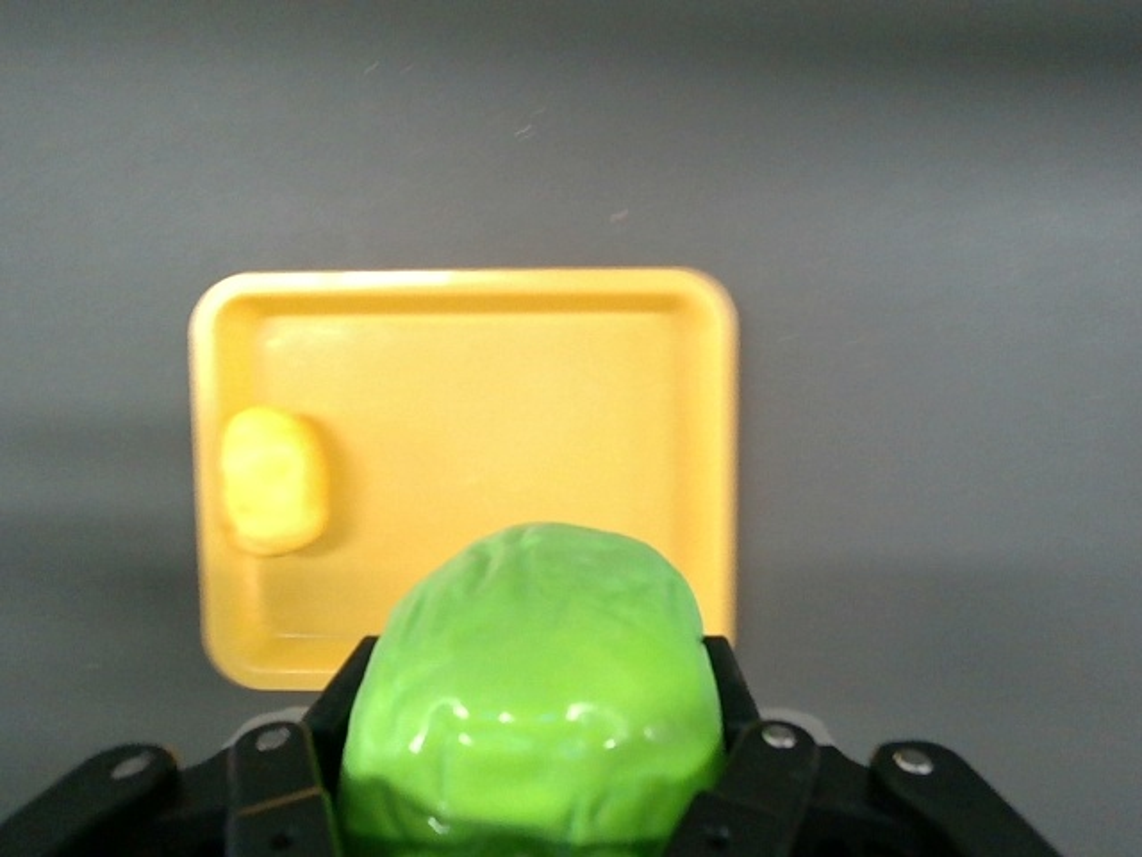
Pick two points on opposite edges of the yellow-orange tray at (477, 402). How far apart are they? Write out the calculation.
Physical size ~ 33.7 cm
Edges: (196, 481), (733, 475)
Size in pixels = sqrt((733 - 196)**2 + (481 - 475)**2) = 537 px
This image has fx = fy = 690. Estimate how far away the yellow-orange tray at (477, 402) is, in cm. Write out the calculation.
Depth = focal length * physical size / size in pixels = 690 * 33.7 / 537 = 43.3 cm
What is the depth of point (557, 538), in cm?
14.6
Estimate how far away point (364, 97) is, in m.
0.44
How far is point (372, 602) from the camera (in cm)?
46.0
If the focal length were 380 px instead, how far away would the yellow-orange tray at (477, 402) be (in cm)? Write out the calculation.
Depth = focal length * physical size / size in pixels = 380 * 33.7 / 537 = 23.8 cm
